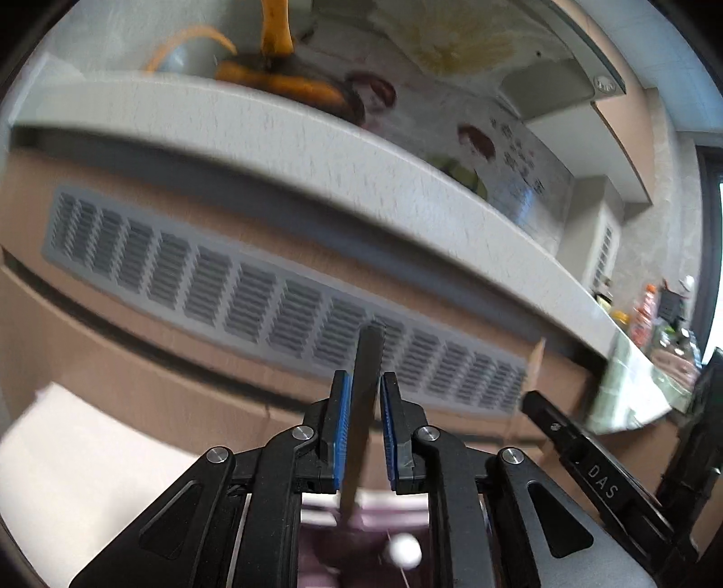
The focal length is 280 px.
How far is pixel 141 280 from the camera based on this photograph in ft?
0.573

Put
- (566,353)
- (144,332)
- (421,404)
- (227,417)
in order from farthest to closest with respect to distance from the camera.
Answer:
(566,353), (421,404), (227,417), (144,332)

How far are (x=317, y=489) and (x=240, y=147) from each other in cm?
19.2

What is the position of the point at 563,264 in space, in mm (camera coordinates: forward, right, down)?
(881, 795, -163)

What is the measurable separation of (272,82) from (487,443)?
22.51 inches

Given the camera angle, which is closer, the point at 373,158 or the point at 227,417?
the point at 373,158

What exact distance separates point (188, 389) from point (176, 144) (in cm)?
20.4

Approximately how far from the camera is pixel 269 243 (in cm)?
19.4

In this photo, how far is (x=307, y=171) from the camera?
0.165 metres

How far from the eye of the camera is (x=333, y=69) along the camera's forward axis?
621 mm

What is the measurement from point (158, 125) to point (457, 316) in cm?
29.8

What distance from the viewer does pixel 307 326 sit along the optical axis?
215 millimetres

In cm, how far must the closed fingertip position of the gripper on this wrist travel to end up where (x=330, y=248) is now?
11.0

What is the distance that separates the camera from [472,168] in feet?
2.583

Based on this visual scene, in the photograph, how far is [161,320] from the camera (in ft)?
0.612

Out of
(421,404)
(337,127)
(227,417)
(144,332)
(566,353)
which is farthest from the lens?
(566,353)

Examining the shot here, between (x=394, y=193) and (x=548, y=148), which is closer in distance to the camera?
(x=394, y=193)

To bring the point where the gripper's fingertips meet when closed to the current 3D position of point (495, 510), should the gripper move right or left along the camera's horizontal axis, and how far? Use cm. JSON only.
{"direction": "right", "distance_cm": 3.8}

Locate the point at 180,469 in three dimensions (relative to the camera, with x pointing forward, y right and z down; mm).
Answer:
(195, -179, 161)

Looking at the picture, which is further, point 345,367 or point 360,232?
point 345,367

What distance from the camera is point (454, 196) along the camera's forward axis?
19.0 centimetres

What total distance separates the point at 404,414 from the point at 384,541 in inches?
4.58

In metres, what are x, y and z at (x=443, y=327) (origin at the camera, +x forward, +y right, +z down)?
(0.242, 0.073, 0.019)

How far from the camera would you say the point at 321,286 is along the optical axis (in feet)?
0.690

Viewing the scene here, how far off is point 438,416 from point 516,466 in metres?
0.222

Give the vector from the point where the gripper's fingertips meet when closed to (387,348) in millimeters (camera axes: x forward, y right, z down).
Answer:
(104, 22, 2)

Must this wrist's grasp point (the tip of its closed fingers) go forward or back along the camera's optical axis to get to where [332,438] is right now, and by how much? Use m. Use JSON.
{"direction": "back", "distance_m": 0.051}
